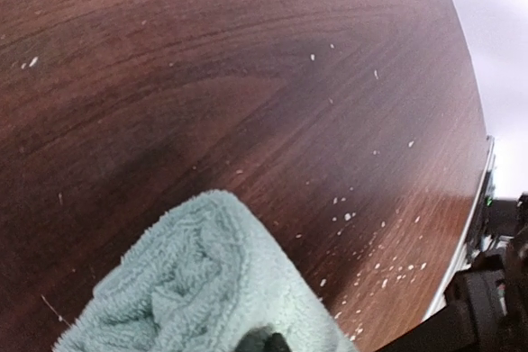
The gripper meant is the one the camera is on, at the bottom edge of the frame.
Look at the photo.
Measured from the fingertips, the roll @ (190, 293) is 33 mm away.
